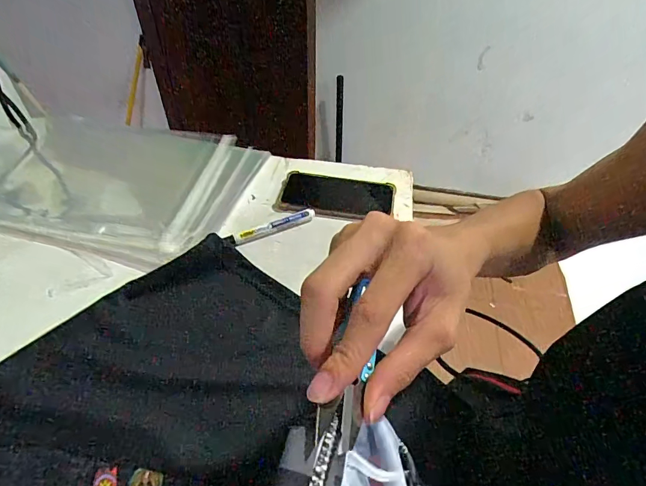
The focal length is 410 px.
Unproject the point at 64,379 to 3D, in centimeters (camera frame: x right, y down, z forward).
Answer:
(-25.4, 13.3, 40.8)

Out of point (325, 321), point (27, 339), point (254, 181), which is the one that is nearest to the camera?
point (325, 321)

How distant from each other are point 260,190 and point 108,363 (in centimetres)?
30.1

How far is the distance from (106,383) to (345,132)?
1379 mm

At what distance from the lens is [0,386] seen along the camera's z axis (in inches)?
15.87

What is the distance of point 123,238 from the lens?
0.530m

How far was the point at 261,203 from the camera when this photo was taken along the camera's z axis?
1.959 feet

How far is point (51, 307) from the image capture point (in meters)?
0.469

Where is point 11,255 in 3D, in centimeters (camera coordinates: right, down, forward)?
(-38.2, 1.5, 51.4)

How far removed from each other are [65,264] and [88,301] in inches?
2.88

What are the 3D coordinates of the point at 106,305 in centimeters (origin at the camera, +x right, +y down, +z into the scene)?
(-24.1, 6.9, 46.4)

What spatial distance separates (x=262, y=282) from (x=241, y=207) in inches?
5.76

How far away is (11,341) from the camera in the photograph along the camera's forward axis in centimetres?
44.5

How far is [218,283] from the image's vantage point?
1.553 ft

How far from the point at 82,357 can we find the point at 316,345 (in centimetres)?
34.4

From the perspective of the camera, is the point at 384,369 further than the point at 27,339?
No

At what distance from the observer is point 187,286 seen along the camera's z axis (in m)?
0.467

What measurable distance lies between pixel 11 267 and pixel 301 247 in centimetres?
34.8

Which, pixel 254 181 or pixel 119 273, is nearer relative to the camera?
pixel 119 273

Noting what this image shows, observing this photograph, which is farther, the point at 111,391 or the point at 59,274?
the point at 59,274

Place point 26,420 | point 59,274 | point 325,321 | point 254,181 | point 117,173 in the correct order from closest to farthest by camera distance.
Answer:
point 325,321
point 26,420
point 59,274
point 254,181
point 117,173

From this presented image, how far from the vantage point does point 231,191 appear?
60.0 centimetres

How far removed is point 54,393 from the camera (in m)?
0.398
